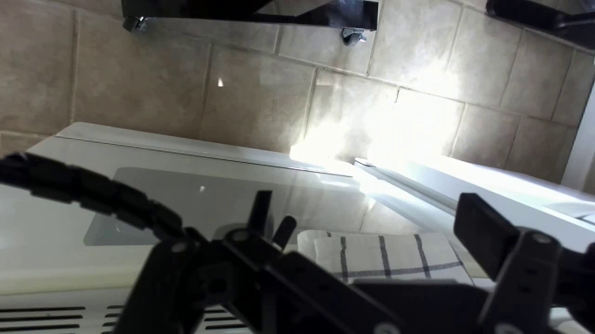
Say which is more distant from the camera: pixel column 513, row 202 or pixel column 122, row 58. Answer: Pixel column 122, row 58.
Say which is more distant from the camera: pixel column 45, row 289 or pixel column 452, row 89. Answer: Pixel column 452, row 89.
Say which is more distant from the camera: pixel column 490, row 53 or pixel column 138, row 124. Answer: Pixel column 490, row 53.
Need depth of pixel column 390, row 73 from the camera. Answer: About 1090 millimeters.
In the actual world, pixel column 45, row 289 is how far from pixel column 122, row 58? Answer: About 758 millimeters.
